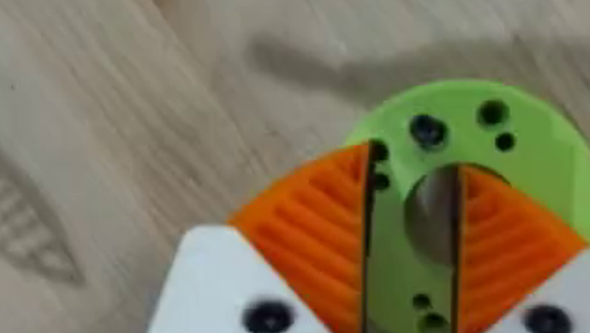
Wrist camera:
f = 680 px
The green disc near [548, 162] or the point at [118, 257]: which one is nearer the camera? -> The green disc near [548, 162]
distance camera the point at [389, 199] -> 203 mm
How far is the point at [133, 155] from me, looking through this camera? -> 249 mm
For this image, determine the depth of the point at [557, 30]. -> 213 mm
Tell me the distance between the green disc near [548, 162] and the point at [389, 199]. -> 49 mm
